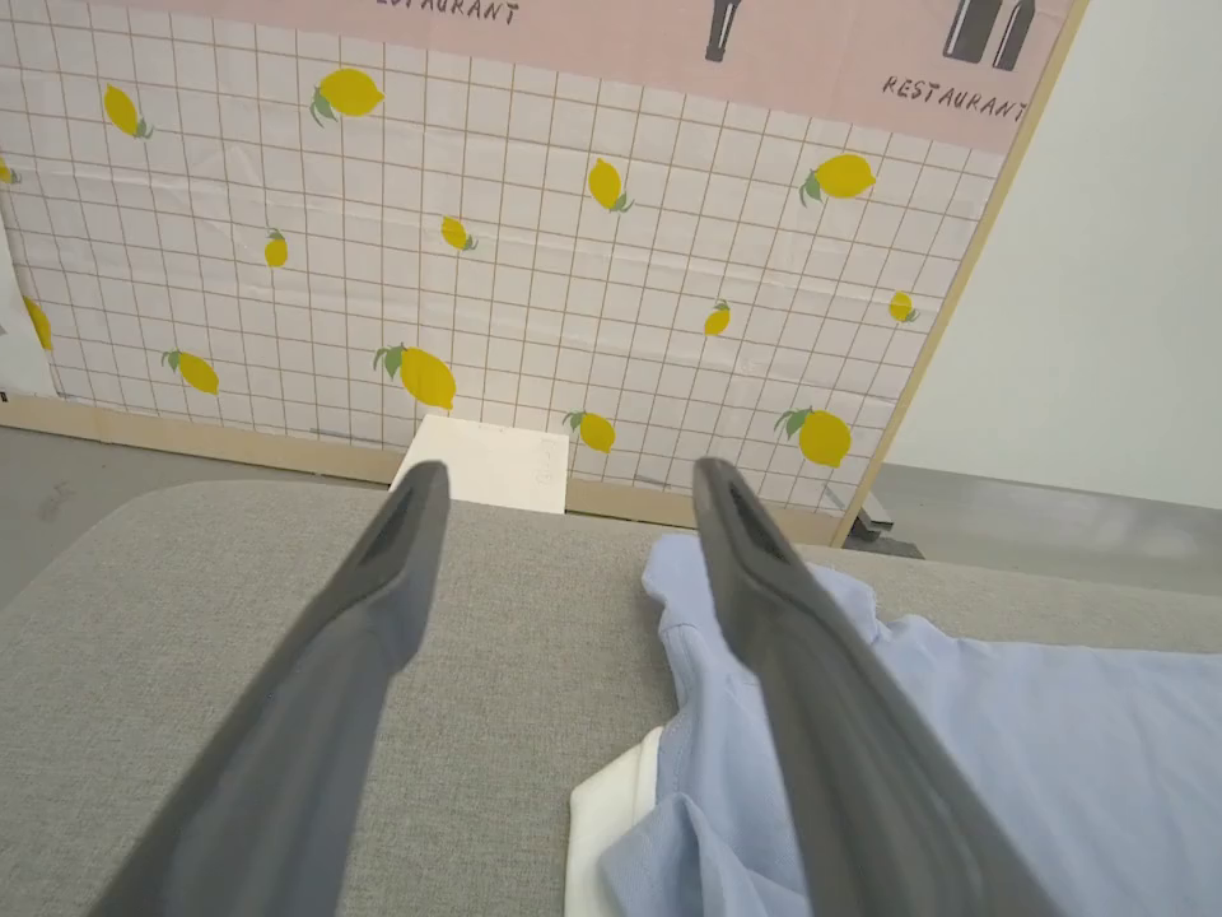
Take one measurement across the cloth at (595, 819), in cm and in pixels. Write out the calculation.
Physical span ≈ 2.8 cm
Edges: (570, 817), (637, 823)
Span in pixels = √((637 − 570)² + (823 − 817)²) = 67 px
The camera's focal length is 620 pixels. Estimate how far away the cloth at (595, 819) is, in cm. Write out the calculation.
Depth = focal length × physical span / span in pixels = 620 × 2.8 / 67 = 25.9 cm
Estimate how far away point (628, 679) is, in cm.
30.7
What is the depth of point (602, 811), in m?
0.245
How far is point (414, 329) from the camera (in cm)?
86.3
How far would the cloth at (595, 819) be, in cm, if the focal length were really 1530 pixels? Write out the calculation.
Depth = focal length × physical span / span in pixels = 1530 × 2.8 / 67 = 63.9 cm
